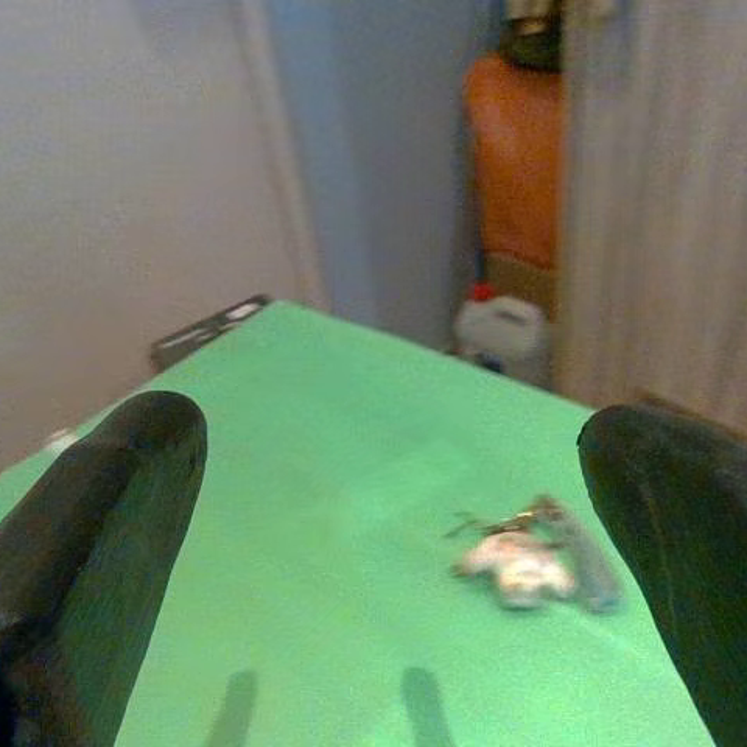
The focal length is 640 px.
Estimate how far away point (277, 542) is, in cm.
38.6
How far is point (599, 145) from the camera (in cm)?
79.4
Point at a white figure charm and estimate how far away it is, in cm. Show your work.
Pixel: (528, 568)
Edge pixels: (479, 544), (561, 598)
Size in pixels = sqrt((561 - 479)^2 + (598 - 544)^2) = 98 px
Physical size: about 4.8 cm
Distance from the camera = focal length * physical size / size in pixels = 640 * 4.8 / 98 = 31.3 cm
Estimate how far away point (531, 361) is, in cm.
107.4
